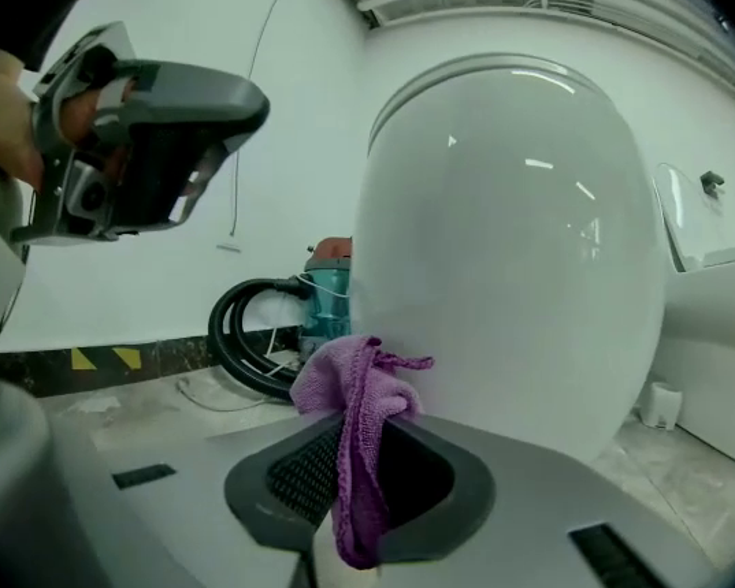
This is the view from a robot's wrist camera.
> How far are the surface at (x=293, y=450) and the surface at (x=329, y=208) from each other? No need to be exact. Reply in plain English.
Around 1093 millimetres.
> The surface at (x=293, y=450): less than 40 millimetres from camera? Return a boolean.
False
> Estimate the extra distance from the camera to the surface at (x=237, y=170) compared with the surface at (x=338, y=368). No need to be exact. Reply in plain English.
The surface at (x=237, y=170) is farther by 461 millimetres.
> What's the spatial distance between the surface at (x=342, y=116) and the surface at (x=237, y=170)? No need to be exact. Reply in plain English.
That's roughly 867 millimetres.
> How far back from the lens is the surface at (x=329, y=208)? No need to be exact. Reply in plain English.
Looks like 1017 millimetres.
> The surface at (x=207, y=413) nearer to the lens than the surface at (x=342, y=116)? Return a boolean.
True
